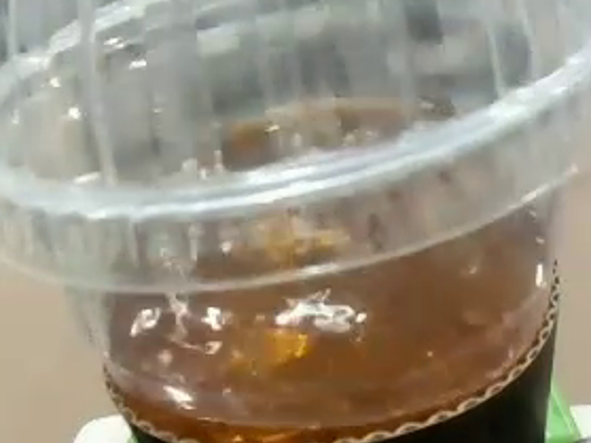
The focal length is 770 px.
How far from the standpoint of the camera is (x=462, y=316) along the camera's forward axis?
0.293 feet

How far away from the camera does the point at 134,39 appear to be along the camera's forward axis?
8.0 cm

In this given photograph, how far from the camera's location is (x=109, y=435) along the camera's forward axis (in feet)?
0.38

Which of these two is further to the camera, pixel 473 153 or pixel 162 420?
pixel 162 420

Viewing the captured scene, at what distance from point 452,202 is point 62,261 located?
4.4cm

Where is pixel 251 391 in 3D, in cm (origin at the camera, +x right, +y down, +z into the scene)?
(-0.6, 2.1, 9.2)

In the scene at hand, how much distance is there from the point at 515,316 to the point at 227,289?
0.04 metres

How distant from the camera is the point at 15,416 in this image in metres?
0.40

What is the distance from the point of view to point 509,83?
0.08m

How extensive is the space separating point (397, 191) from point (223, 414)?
0.04 meters

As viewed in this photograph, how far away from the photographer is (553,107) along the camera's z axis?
0.08 metres

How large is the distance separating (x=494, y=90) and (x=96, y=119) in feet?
0.14

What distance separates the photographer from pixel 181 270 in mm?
82

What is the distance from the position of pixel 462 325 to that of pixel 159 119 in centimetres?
4.2

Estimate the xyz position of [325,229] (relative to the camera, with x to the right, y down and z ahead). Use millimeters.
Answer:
(3, 1, 78)

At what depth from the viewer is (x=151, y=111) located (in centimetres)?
8.1

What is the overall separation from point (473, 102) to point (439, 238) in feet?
0.05

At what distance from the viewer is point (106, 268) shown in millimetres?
84

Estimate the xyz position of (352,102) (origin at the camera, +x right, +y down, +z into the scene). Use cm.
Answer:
(0.6, -1.2, 7.9)
